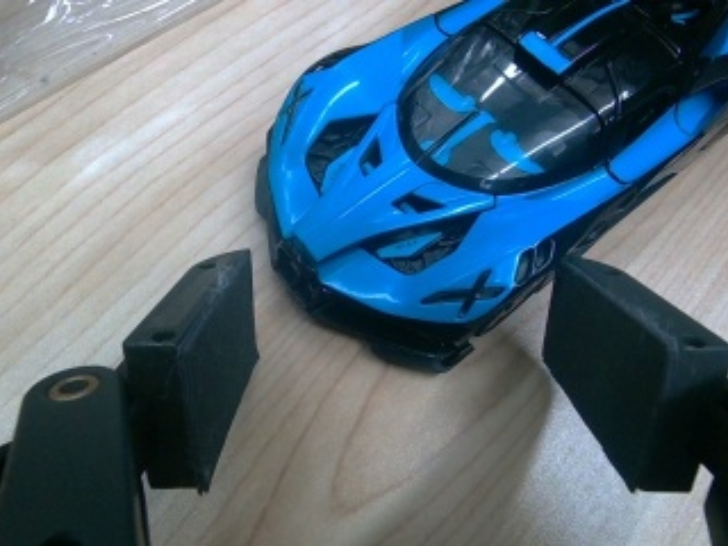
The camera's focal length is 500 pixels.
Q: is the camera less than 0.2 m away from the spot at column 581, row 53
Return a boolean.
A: true
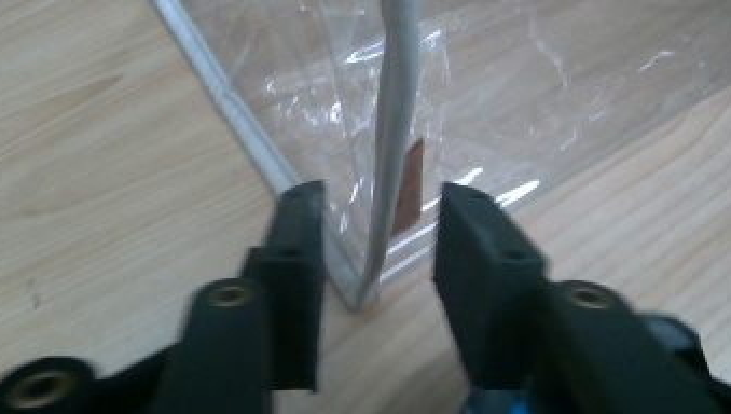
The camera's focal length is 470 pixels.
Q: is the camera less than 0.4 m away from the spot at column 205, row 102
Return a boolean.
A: true
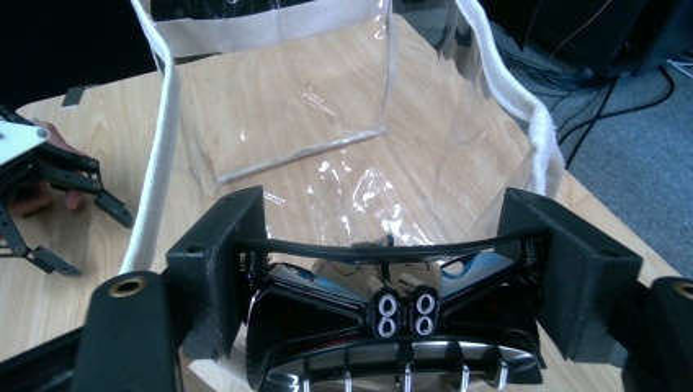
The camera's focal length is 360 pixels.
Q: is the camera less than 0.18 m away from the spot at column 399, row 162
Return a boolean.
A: false
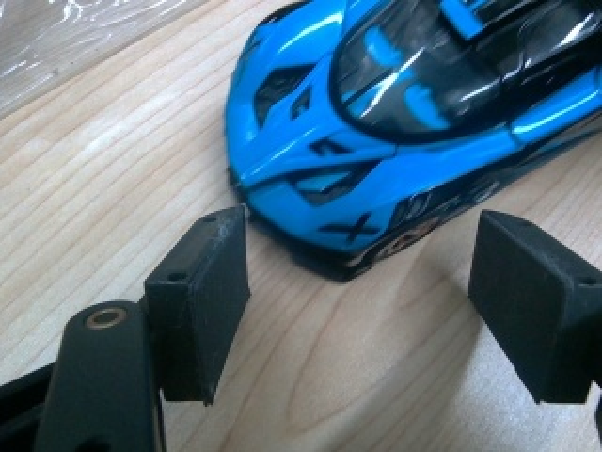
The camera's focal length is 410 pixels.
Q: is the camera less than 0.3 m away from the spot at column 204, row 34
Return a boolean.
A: true
